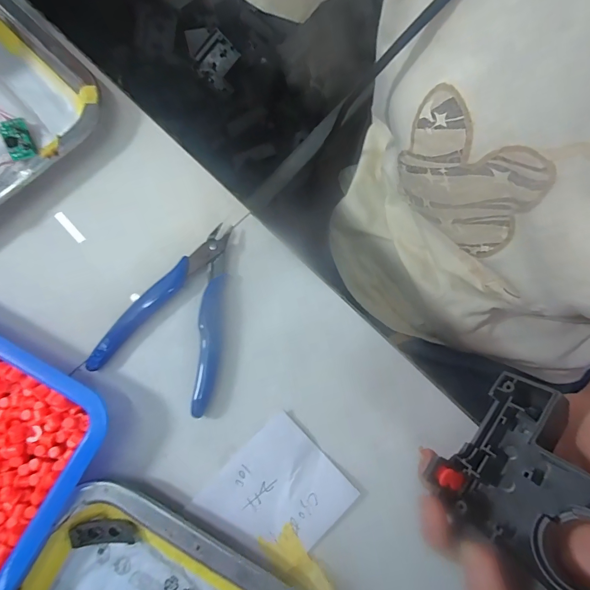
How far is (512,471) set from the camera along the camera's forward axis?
0.572 feet

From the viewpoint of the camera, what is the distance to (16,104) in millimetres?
278

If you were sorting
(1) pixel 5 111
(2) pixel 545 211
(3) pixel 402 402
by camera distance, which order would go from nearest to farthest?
(2) pixel 545 211, (3) pixel 402 402, (1) pixel 5 111

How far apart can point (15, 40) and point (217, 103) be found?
39.4 cm

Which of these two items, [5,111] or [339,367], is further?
[5,111]

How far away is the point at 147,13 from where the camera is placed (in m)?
0.59

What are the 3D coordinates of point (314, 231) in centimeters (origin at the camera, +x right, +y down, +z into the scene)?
(2.5, -8.2, 47.1)

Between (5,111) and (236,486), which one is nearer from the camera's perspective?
(236,486)

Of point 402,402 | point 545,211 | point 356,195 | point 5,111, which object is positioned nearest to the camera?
point 545,211

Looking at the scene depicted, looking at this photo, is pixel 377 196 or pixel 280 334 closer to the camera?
pixel 280 334

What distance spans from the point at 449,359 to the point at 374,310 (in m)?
0.09

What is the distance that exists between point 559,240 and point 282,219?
0.32 metres

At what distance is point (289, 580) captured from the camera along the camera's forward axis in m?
0.20

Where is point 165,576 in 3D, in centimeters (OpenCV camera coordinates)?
(-7.3, 15.8, 20.5)

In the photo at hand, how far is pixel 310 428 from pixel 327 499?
0.130 feet

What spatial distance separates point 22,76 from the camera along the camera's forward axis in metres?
0.29

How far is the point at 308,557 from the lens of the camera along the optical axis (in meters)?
0.21

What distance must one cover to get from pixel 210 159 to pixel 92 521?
0.52 metres

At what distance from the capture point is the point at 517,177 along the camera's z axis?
0.644 ft

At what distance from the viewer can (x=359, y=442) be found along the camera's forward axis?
22.1 centimetres

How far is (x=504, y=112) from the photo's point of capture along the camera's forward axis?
0.579 feet

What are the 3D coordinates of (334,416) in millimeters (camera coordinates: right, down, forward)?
(24, 76, 226)

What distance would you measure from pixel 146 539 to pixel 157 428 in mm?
59
